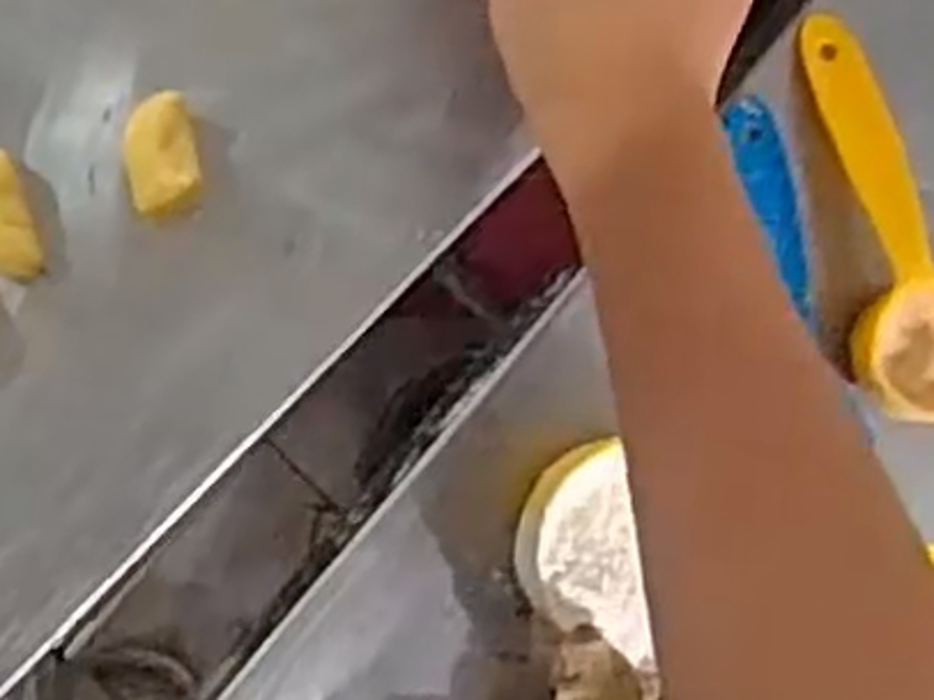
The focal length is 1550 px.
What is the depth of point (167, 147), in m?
0.495
